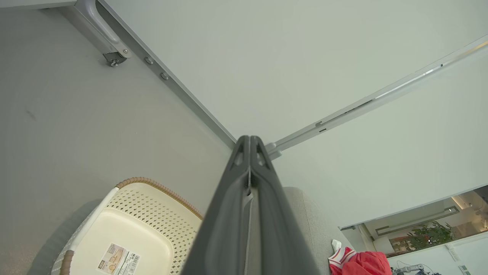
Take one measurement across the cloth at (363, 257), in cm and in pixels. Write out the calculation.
Actual size ≈ 17.2 cm
Edge pixels: (329, 257), (386, 257)
Size in the image = 386 − 329 = 57 px
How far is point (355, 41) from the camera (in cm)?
67.0
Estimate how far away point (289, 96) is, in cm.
82.0
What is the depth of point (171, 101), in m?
0.815
